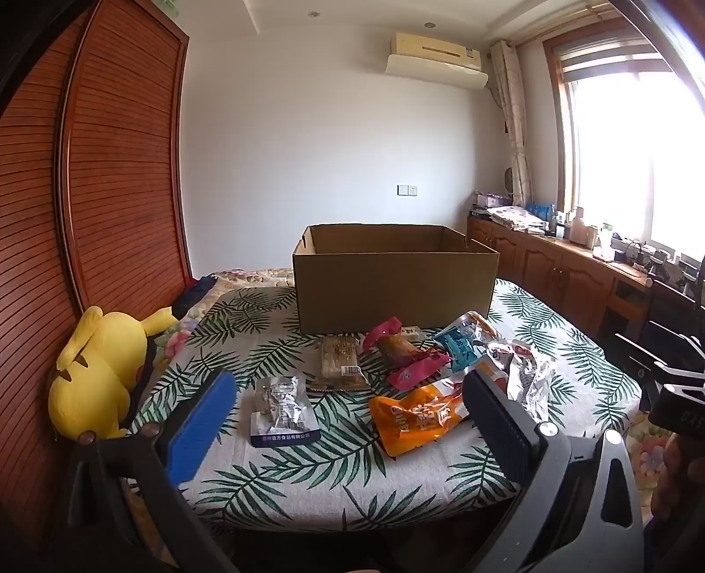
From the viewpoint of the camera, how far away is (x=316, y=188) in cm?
201.5

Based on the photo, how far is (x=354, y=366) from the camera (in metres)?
0.29

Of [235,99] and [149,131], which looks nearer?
[149,131]

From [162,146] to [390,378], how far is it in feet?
4.14

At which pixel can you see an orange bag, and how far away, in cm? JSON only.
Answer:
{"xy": [419, 414], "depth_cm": 22.4}

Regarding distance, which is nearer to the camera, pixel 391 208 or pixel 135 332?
pixel 135 332

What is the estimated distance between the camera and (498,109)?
5.978ft

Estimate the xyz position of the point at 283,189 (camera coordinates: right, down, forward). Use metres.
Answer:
(-0.530, -0.816, 1.984)

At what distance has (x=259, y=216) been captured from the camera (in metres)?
2.04

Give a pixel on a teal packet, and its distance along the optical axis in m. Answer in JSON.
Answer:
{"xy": [458, 348], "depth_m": 0.295}

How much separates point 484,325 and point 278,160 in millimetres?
2030

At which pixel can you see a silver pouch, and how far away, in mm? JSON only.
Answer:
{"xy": [283, 408], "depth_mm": 239}

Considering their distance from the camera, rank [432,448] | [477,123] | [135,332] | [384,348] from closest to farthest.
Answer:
[432,448], [384,348], [135,332], [477,123]

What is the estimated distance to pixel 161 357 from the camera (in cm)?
61.9

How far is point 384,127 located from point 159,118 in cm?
166.0

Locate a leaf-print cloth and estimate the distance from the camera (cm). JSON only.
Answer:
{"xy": [309, 463], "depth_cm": 19.9}

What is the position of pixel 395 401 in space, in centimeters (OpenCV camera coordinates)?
(4.4, 10.5, 24.6)

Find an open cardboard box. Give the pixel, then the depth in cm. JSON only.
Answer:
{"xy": [395, 278], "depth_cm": 36.5}

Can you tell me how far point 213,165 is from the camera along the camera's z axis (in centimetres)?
181.7

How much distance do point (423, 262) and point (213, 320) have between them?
0.36 meters

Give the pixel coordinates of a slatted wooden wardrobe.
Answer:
[88, 199]

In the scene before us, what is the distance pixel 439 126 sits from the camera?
188.8cm

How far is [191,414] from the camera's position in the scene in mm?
70
